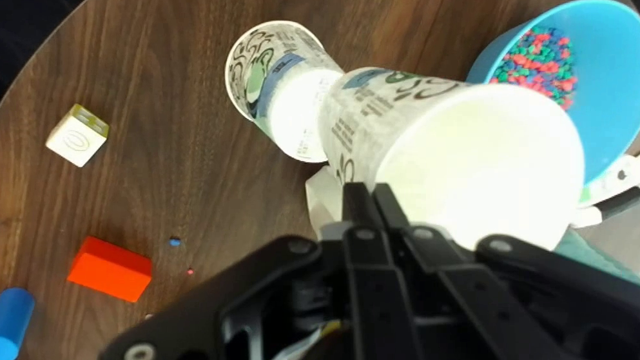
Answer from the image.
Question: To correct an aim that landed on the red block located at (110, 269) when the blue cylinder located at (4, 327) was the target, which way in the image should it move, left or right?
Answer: left

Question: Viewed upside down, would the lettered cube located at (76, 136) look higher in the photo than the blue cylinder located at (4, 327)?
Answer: no

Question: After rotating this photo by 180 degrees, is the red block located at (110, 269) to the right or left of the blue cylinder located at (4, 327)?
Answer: left

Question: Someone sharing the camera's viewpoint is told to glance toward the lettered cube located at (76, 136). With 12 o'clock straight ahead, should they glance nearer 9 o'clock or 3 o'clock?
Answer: 9 o'clock

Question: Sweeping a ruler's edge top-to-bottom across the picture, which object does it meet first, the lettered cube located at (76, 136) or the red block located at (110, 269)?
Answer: the lettered cube

